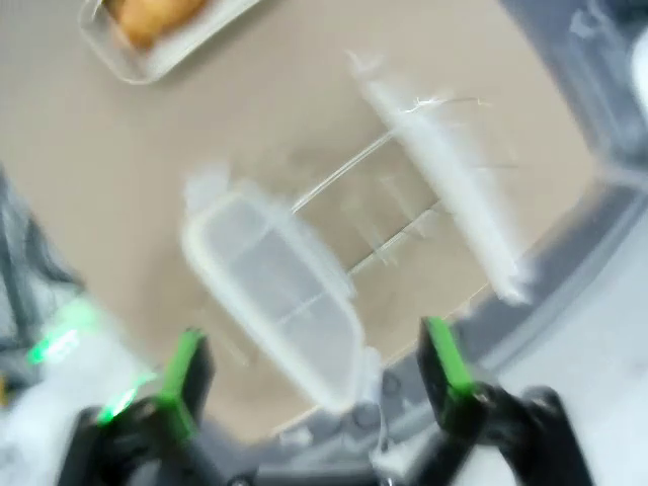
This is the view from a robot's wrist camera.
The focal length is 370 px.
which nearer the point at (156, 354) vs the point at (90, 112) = point at (90, 112)
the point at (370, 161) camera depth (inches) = 14.4
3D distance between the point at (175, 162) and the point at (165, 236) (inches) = 3.2
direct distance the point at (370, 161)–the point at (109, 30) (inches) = 13.5
